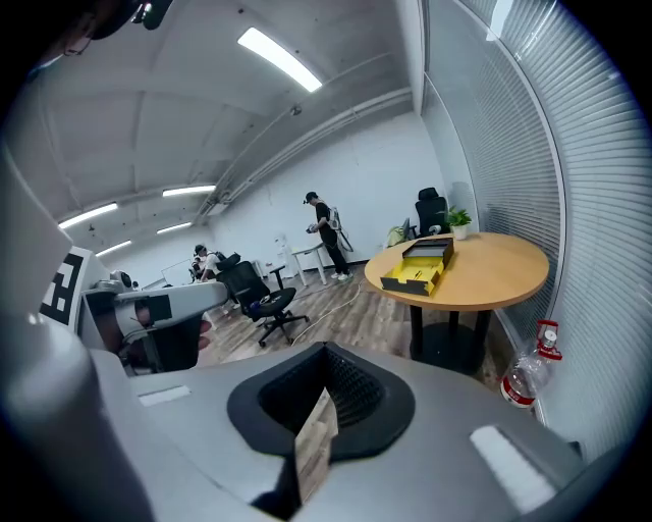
Given the spot at column 212, row 247 and the spot at column 400, row 210, return the one farther from the camera. The spot at column 212, row 247 sits farther back.
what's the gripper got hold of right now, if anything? I can't see it clearly holding anything, though a clear bottle with a red cap is near the right edge of the view.
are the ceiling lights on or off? They're on.
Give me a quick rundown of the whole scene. It's a wide fisheye view of a white-walled office or lab with a wood-look floor and strip lights on the ceiling. There's a round wooden table at right with a potted plant and a yellow and black box or tray on it, plus black office chairs and a person in dark clothes standing near the back wall. Grey gripper hardware fills the foreground, and ribbed glass or blinds run down the right side.
Need the farther of the spot at column 287, row 139 and the box at column 423, row 267 from the camera. The spot at column 287, row 139 is farther.
What's the z-distance of the spot at column 226, row 216 from the camera? No need to be exact. Maybe 17 feet.
Which of the spot at column 237, row 248 or the spot at column 312, row 283 is the shorter distance from the camera? I'd say the spot at column 312, row 283.
